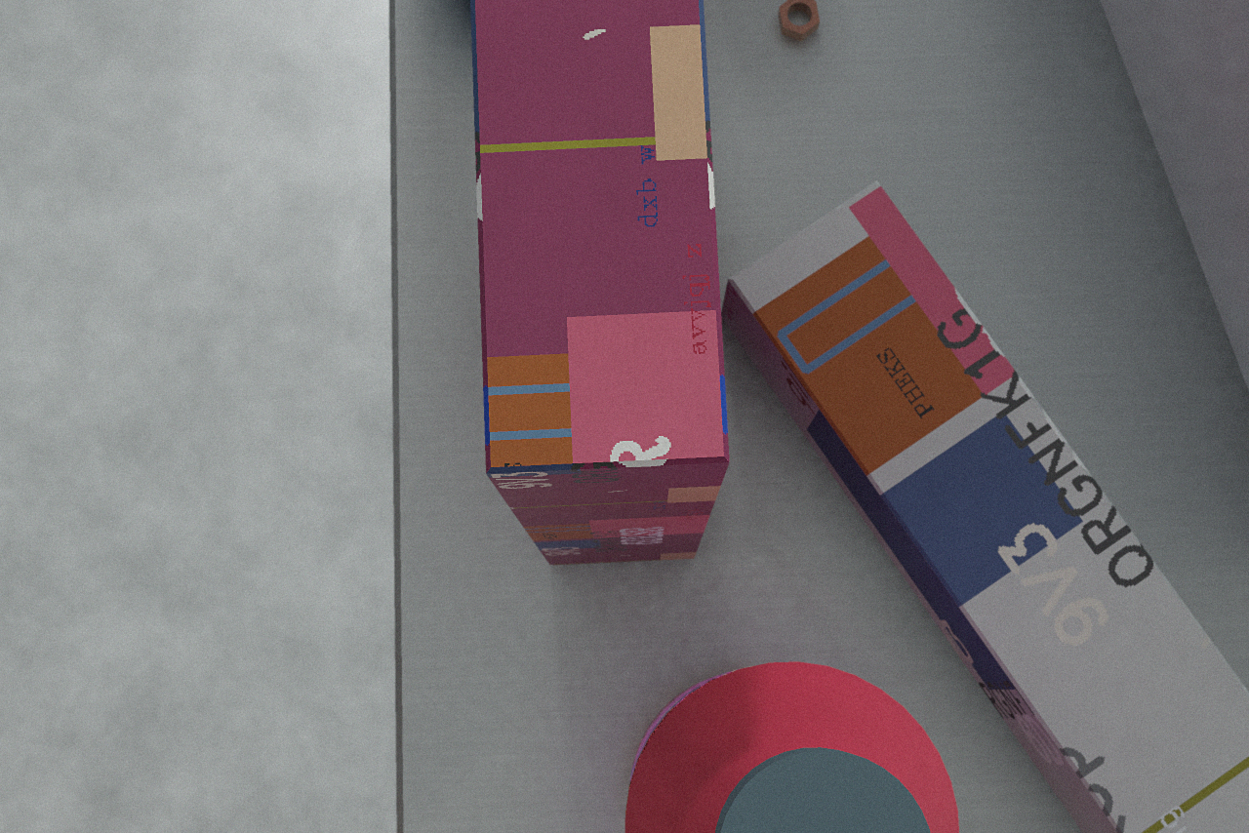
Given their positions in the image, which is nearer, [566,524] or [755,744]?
[755,744]

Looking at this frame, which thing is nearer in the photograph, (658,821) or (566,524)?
(658,821)

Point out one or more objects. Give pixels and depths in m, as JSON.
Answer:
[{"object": "box", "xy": [599, 274], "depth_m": 0.252}]

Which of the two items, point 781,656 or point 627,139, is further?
point 781,656

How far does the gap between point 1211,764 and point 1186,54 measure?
164 mm

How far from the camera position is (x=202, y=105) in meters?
1.226

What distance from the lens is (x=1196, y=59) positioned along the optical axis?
39.7 cm

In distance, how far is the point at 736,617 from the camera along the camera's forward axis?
41.9cm

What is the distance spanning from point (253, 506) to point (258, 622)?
8.0cm

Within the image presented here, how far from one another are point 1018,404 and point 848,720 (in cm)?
13.5

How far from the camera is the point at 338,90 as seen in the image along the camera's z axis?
4.024 ft

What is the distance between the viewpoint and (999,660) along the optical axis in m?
0.377

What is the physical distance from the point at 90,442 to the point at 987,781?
35.57 inches

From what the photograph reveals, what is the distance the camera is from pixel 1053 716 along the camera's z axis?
37.5 centimetres

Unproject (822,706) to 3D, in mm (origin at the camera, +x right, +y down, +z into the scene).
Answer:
(32, 47, 276)

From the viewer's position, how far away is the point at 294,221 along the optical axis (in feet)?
3.973

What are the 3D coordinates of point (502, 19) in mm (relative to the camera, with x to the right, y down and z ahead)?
(-19, -60, 259)

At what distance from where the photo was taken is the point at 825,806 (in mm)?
237
